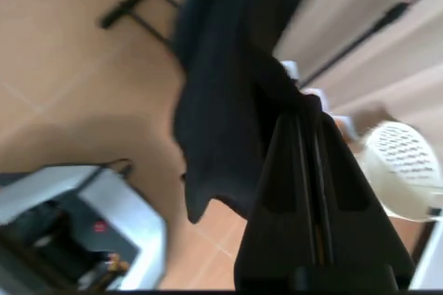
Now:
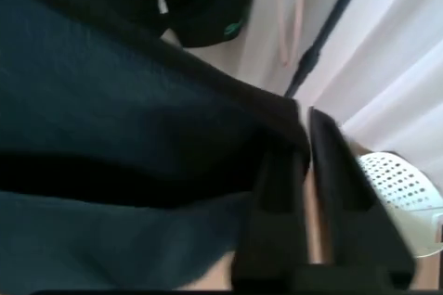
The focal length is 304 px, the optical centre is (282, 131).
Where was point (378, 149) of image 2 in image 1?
[403, 121]
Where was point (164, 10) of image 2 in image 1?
out of view
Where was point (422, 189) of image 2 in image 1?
[427, 168]
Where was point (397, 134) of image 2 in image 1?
[428, 111]
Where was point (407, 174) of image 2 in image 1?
[419, 152]
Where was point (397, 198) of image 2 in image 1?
[401, 171]
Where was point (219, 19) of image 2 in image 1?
out of view
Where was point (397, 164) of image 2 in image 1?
[414, 140]
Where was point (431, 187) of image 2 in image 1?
[436, 169]
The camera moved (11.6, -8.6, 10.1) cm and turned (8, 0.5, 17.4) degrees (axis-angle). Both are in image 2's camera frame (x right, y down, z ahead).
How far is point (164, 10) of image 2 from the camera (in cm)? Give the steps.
Same point in image 1: out of view, so can't triangulate
Depth by eye ~ 56.9 cm
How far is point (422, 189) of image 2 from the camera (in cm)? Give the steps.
Same point in image 1: (427, 168)
Lens distortion: small
Corrected for the turn = (427, 168) rotated by (-8, -0.5, -17.4) degrees = (437, 165)
Shift in y = 165 - 189 = -24 px
Pixels from centre = 165 - 131 = 34 px
Depth = (focal length * move down - pixels from centre * move ahead) / shift = (304 * (-8.6) - 34 * 10.1) / (-24) = (-2614.4 - 343.4) / (-24) = -2957.8 / (-24) = 123.2 cm
